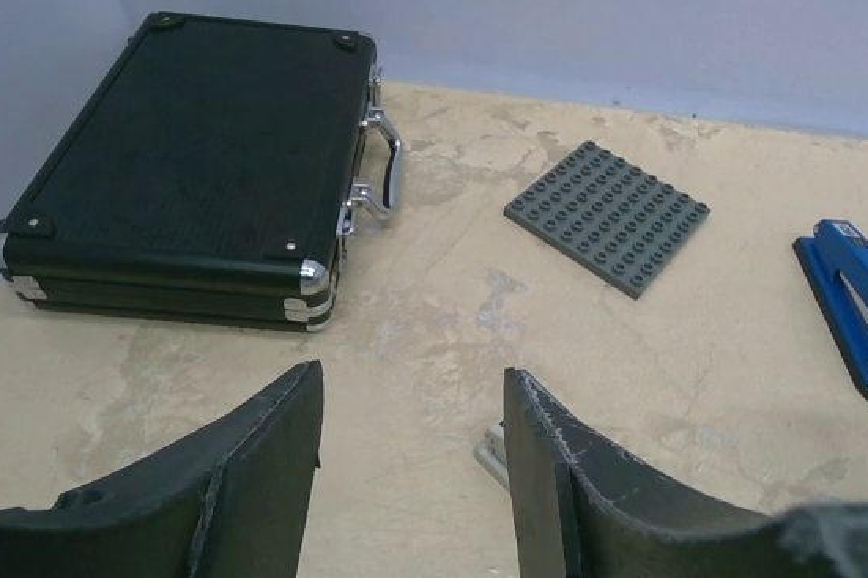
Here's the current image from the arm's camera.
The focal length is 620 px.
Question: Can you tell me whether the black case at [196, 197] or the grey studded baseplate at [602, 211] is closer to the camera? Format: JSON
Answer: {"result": "black case"}

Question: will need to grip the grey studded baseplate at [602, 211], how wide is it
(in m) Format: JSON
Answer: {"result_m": 0.125}

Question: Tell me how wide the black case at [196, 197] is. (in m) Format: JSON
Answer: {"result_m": 0.242}

